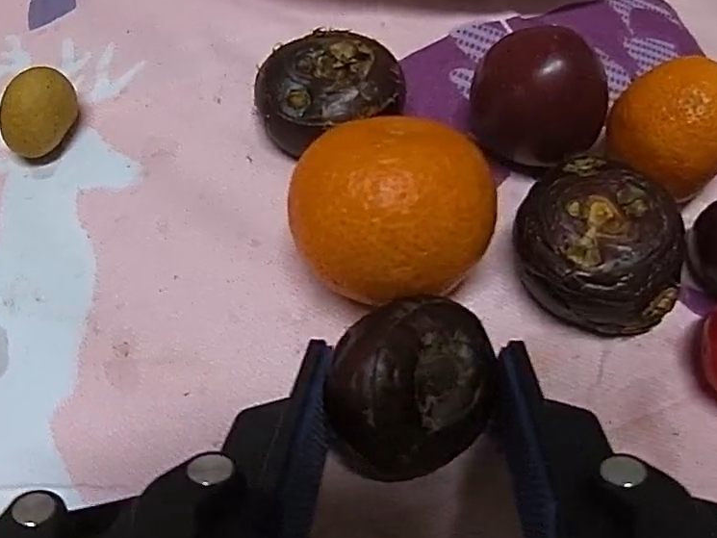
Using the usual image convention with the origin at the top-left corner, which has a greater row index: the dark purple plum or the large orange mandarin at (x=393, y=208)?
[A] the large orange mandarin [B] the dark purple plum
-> A
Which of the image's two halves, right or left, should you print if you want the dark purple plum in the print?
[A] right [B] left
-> A
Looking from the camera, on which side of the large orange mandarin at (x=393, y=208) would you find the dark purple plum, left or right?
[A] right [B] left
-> A
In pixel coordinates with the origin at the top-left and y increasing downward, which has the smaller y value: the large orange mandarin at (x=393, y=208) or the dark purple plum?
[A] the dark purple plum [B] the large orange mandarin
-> A
